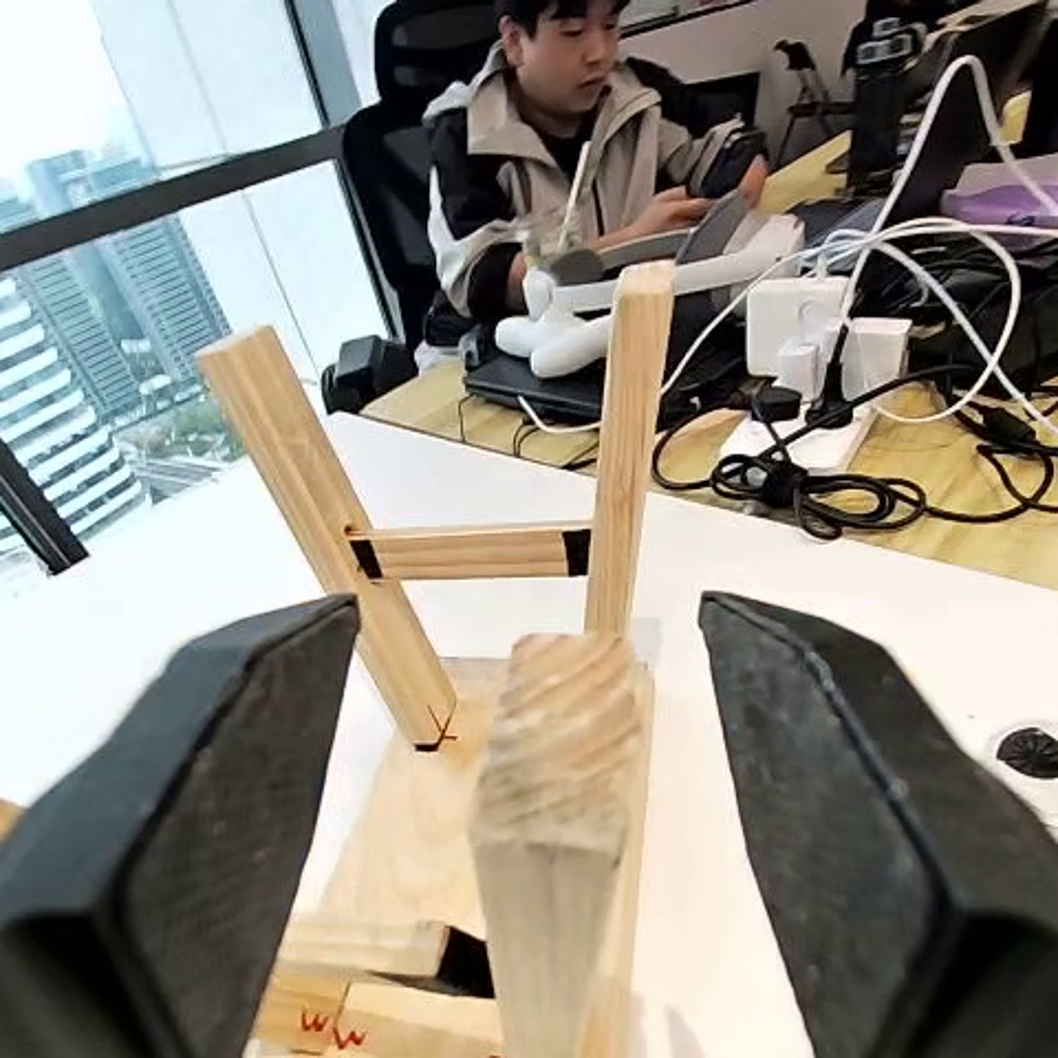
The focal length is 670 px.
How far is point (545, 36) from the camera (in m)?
0.97
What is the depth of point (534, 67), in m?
1.00
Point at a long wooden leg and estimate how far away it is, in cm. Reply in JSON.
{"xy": [281, 446], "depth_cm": 27.7}
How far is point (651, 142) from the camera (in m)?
1.13
